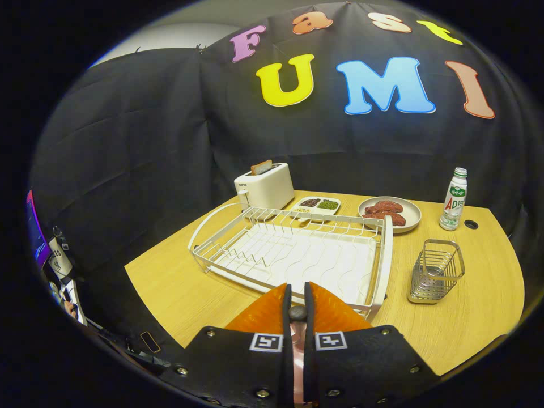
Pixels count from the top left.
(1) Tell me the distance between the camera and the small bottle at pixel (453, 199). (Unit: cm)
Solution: 30.9
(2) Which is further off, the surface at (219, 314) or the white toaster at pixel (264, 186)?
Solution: white toaster at pixel (264, 186)
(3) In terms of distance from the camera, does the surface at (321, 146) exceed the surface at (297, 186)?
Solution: No
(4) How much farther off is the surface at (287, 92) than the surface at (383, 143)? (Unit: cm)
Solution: 14.2
